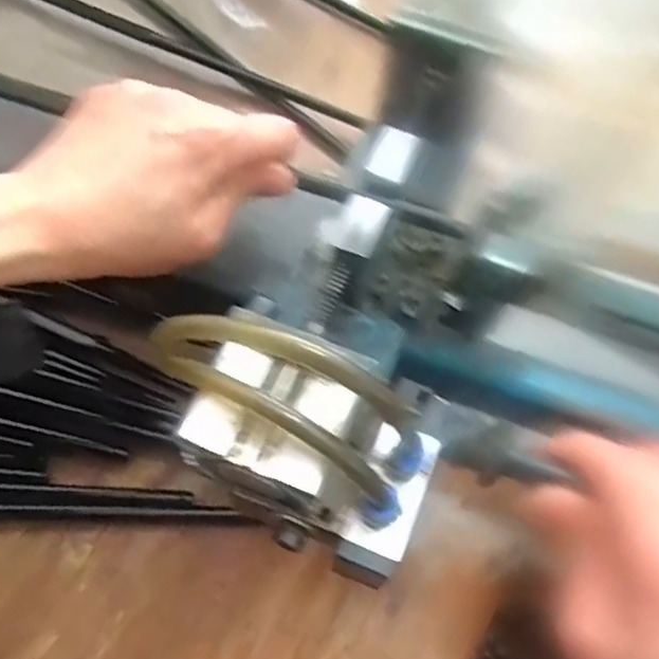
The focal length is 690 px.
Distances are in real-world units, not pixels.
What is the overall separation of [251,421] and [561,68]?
89.4 cm

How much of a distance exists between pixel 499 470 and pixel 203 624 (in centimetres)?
18.1

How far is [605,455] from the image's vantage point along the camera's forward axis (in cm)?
26.6

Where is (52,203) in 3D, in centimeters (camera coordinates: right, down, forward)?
(-10.4, -4.7, 25.9)

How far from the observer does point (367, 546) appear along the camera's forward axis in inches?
9.92

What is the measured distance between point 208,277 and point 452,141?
15.3 cm

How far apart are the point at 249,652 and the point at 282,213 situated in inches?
8.69

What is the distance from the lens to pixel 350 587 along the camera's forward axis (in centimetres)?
36.3

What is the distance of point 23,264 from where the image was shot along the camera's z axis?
25.6cm

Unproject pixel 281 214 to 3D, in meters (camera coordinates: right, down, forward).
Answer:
(-0.023, -0.055, 0.329)

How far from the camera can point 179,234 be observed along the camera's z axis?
0.281m

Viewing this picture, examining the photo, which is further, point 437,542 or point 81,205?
point 437,542

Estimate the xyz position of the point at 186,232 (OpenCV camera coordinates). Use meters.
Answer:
(-0.058, -0.040, 0.282)

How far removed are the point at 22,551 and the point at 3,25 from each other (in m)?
0.415

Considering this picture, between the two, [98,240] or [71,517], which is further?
[71,517]

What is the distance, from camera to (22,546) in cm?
34.9

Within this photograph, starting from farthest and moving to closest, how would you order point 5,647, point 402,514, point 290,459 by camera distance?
point 5,647
point 402,514
point 290,459

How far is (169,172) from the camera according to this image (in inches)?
10.62

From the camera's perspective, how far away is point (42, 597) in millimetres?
348

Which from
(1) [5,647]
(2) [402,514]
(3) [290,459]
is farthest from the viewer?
(1) [5,647]

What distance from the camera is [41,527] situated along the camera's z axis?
1.160 feet

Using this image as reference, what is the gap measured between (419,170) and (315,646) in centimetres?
25.4
